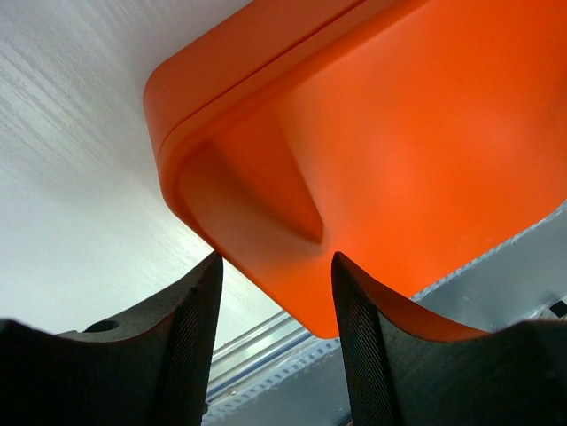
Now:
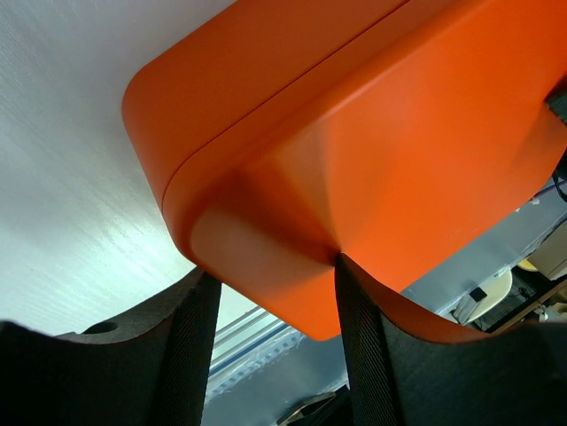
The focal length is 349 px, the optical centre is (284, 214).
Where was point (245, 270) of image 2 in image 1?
[239, 251]
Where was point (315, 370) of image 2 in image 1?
hidden
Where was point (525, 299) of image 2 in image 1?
out of view
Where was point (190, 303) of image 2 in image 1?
on the gripper
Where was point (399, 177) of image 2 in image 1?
[376, 169]
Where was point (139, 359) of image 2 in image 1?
on the gripper
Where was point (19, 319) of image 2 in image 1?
[86, 298]
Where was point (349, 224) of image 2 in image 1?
[335, 213]
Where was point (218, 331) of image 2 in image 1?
[257, 325]
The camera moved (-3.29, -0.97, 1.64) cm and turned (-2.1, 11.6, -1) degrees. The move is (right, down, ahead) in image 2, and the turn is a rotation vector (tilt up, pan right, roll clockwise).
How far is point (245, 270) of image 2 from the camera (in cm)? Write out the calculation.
Match in image 1: (239, 251)
Lens distortion: small
With the camera's turn undone = (239, 251) rotated by (2.1, -11.6, 1) degrees = (164, 238)
Shift in x = 164 - 245 = -81 px
Pixels from centre = 164 - 284 = -120 px
Depth = (focal length · move right - pixels from centre · move ahead) / shift = (349 · (-3.29) - (-120) · 1.64) / (-81) = (-1148.21 - (-196.8)) / (-81) = -951.41 / (-81) = 11.7 cm
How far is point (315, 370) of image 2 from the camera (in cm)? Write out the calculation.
Match in image 1: hidden, so can't triangulate
Estimated depth ≈ 52.7 cm
